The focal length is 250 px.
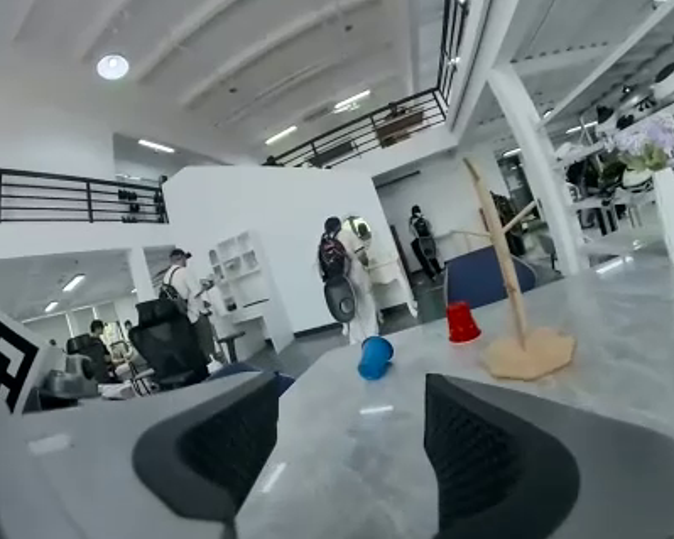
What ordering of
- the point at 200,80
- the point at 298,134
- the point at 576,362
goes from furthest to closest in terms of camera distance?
1. the point at 298,134
2. the point at 200,80
3. the point at 576,362

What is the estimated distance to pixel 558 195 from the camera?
6.431ft

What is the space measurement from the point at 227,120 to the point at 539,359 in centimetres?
879.1

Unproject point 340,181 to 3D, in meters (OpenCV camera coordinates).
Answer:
(0.045, -1.297, 3.632)

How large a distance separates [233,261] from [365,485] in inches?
168.75

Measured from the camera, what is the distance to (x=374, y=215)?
11.681 ft

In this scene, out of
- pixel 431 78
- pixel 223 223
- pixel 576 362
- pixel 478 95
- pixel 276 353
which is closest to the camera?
pixel 576 362

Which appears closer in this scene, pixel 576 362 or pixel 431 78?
pixel 576 362

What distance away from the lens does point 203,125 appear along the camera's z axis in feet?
20.998

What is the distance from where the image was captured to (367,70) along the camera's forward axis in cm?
622.6

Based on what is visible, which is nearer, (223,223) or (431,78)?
(223,223)

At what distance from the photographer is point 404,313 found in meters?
3.569

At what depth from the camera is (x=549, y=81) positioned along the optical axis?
8.319 ft

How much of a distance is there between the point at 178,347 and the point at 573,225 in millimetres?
3608

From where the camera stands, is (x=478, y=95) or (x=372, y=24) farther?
(x=372, y=24)

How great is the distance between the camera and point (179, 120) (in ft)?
18.450

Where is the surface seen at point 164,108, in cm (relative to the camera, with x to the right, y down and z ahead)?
(-448.1, -401.8, 515.1)

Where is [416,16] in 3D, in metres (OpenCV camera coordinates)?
(1.517, -4.943, 3.508)

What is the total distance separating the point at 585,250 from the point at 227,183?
5.082 metres

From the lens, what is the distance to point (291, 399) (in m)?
0.555

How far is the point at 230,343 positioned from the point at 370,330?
1.686m

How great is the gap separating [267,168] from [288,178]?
41.9 centimetres

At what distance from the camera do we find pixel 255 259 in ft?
13.182
